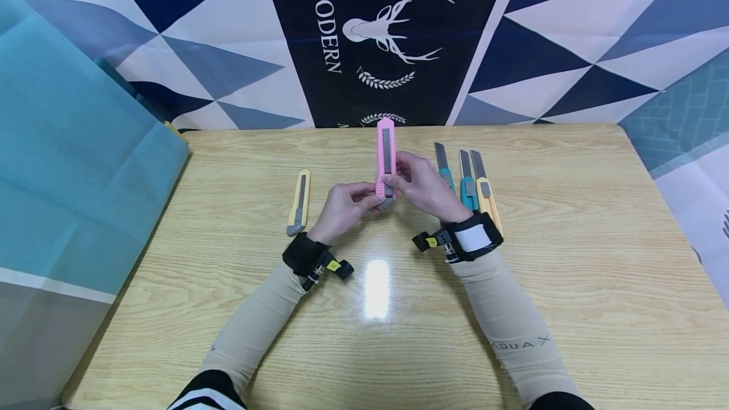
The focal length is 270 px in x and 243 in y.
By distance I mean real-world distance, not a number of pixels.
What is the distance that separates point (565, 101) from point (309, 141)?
0.52 meters

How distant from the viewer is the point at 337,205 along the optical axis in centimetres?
40.7

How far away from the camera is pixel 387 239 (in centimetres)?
49.5

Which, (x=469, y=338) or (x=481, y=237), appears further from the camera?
(x=469, y=338)

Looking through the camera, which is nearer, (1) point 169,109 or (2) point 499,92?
(2) point 499,92

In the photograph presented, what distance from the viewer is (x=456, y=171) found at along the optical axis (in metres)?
0.54

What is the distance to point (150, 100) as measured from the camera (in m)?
0.56

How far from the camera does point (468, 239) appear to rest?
1.111 ft

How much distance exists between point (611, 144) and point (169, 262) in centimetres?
90.8

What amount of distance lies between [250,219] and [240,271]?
11.2 centimetres

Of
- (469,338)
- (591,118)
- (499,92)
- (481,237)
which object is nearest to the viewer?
(481,237)

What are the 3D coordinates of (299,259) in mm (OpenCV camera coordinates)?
(-80, 85, 385)

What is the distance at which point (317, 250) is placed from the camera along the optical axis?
1.286 feet

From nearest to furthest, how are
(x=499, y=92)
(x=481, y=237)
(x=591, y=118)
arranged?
1. (x=481, y=237)
2. (x=499, y=92)
3. (x=591, y=118)

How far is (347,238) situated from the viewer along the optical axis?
1.665 ft

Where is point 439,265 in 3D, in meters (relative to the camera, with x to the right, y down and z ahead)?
(0.145, 0.115, 0.463)

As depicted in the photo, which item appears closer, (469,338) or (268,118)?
(469,338)

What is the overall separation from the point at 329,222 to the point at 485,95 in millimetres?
405

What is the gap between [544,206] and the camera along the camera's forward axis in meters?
0.50

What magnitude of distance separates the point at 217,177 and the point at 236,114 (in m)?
0.16

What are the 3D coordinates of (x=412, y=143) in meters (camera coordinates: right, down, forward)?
(0.126, -0.152, 0.598)

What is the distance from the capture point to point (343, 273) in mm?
419

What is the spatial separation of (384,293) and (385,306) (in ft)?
0.07
